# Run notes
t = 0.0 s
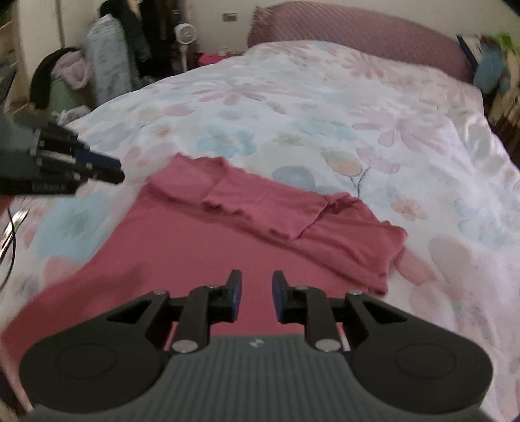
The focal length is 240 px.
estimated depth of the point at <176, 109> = 71.4 centimeters
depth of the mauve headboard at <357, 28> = 124.9 centimeters
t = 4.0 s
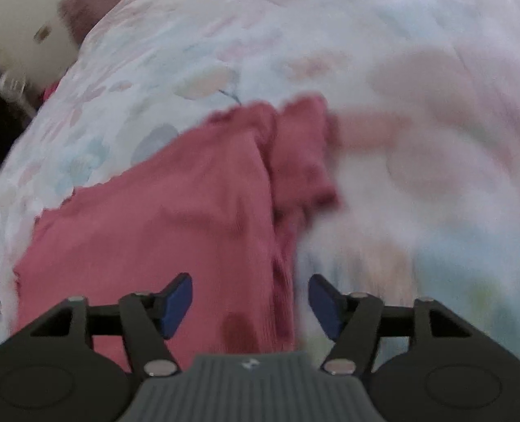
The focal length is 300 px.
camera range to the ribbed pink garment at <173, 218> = 25.3 centimeters
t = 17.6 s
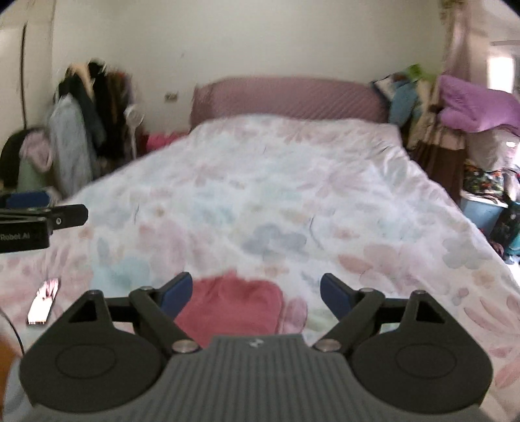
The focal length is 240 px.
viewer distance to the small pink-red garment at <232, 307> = 40.7 centimeters
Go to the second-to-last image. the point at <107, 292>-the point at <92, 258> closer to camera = the point at <107, 292>
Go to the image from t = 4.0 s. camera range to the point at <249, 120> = 28.6 centimeters
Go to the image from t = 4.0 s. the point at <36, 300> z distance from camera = 25.2 centimeters
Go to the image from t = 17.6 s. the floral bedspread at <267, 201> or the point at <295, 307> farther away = the floral bedspread at <267, 201>
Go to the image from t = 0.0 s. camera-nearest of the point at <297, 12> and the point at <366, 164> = the point at <366, 164>
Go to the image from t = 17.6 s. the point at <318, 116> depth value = 185.3 centimeters
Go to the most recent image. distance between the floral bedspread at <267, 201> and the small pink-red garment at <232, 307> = 50.7 centimeters
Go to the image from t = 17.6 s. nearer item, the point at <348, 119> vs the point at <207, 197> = the point at <207, 197>
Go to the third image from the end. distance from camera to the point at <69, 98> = 136.6 centimeters
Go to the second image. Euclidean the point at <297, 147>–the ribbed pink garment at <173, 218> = 12.1 centimeters
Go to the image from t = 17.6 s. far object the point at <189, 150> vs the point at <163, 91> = the point at <163, 91>
